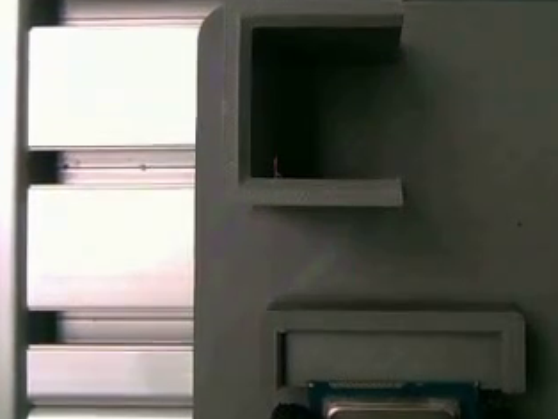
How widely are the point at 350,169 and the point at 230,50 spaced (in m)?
0.049

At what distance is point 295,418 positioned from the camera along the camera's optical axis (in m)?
0.145

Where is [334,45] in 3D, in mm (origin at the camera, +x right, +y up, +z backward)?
(12, 35, -146)

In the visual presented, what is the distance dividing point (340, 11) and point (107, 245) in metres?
0.088

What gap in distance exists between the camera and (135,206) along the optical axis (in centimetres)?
18.0

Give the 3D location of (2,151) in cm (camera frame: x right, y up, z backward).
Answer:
(-6.9, 1.5, -18.4)

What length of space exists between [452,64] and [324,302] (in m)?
0.064

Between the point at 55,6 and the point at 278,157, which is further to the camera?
the point at 55,6

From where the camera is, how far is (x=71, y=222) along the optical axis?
0.182m

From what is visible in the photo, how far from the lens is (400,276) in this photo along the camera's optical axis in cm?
16.5

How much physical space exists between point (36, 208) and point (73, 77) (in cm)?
3.4

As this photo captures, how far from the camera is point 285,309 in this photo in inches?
6.36

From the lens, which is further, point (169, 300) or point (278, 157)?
point (169, 300)

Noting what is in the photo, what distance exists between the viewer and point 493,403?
149 mm

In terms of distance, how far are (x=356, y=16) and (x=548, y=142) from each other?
0.062 metres

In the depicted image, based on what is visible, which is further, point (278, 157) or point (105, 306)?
point (105, 306)

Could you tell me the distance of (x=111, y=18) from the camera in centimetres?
18.2

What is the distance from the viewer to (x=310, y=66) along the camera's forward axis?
164mm

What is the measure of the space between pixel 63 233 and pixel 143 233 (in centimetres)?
2.0

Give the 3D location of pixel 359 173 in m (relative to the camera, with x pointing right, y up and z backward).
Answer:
(0.019, 0.009, -0.166)

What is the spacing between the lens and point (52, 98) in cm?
18.2
